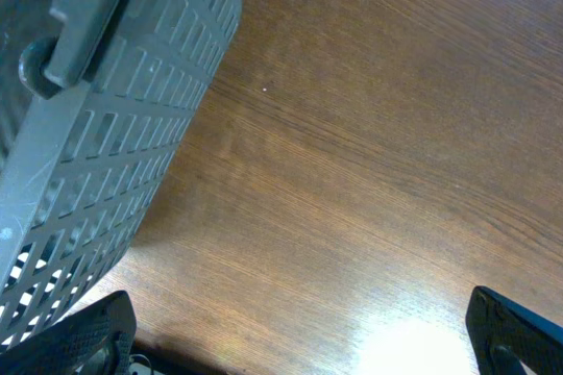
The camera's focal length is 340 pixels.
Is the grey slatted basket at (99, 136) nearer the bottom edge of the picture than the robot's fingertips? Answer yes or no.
no
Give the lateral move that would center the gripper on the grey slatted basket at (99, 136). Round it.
left by 4 inches
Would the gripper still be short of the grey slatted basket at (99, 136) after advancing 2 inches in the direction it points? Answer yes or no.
yes
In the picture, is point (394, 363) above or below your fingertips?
below
